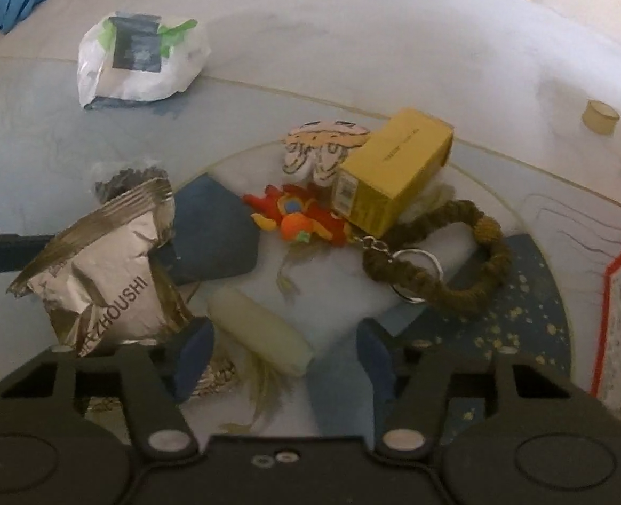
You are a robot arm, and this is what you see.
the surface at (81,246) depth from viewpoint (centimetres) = 15.7
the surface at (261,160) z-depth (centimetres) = 23.3
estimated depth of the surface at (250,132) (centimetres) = 24.5
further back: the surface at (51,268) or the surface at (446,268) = surface at (446,268)
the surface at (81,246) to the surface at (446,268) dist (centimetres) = 17.7
